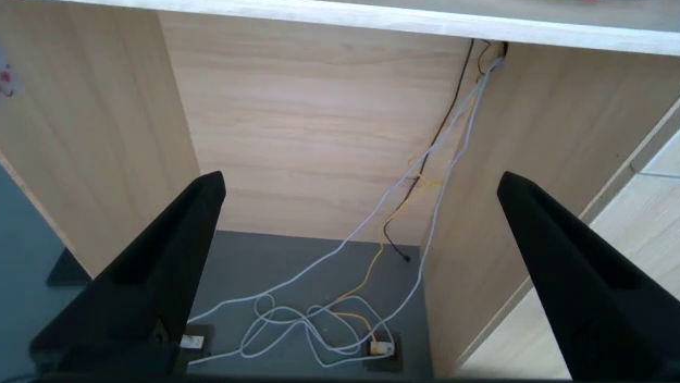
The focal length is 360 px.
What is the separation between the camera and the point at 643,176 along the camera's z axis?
441 mm

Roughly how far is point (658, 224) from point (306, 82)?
29.18 inches

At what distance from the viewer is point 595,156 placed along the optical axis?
0.51 metres

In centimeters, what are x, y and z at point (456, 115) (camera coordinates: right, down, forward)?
(30.2, -19.5, 94.6)

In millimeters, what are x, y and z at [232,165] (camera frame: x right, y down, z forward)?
(-335, -77, 1127)

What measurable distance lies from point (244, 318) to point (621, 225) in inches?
39.69

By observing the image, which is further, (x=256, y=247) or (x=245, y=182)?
(x=256, y=247)

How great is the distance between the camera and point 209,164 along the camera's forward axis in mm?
1130

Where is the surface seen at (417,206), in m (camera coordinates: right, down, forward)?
(0.254, 0.051, 1.196)

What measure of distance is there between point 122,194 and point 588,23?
2.655 ft

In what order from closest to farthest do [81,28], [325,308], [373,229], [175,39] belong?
1. [81,28]
2. [175,39]
3. [325,308]
4. [373,229]

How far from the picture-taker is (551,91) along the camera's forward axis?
62.0cm

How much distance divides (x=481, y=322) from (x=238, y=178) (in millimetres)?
806

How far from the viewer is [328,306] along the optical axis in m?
1.18

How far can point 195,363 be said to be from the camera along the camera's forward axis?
1061 millimetres

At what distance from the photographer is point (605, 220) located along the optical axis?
1.631 ft

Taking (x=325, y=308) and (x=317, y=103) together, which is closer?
(x=317, y=103)

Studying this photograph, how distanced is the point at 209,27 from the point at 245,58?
3.93 inches

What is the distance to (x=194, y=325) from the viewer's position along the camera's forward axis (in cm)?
110.6

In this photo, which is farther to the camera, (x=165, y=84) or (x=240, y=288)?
(x=240, y=288)

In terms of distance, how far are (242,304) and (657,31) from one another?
1160mm

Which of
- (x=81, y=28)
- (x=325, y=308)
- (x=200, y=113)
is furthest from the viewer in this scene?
(x=325, y=308)

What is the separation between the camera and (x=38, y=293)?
3.793 feet
